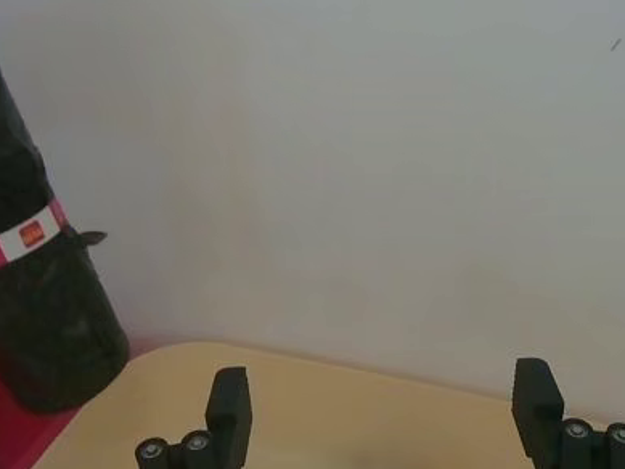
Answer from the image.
Looking at this photo, what's the depth of the spot at pixel (413, 105) in cm? Leave out the unit.
Answer:
28.9
Do you think the spot at pixel (127, 28) or the spot at pixel (469, 18) is closer to the camera?
Answer:
spot at pixel (469, 18)
Find the distance between the spot at pixel (233, 50) and the camera. Report lengths in cm. Leave out the unit.
Answer:
30.3
Camera-wise, the spot at pixel (516, 42) or the spot at pixel (367, 389), which is closer?
Answer:
spot at pixel (516, 42)
how far is it the spot at pixel (127, 28) to the spot at pixel (620, 373)
Report lengths in cm. Leave out the unit.
Answer:
30.4
Tell me how far it is between the spot at pixel (469, 18) and the spot at pixel (367, 389). Report lengths in cm. Leave out the unit.
Answer:
20.4
what is distance between the spot at pixel (516, 42) and the spot at pixel (233, 50)
Report lengths in cm. Leave out the unit.
Answer:
13.0
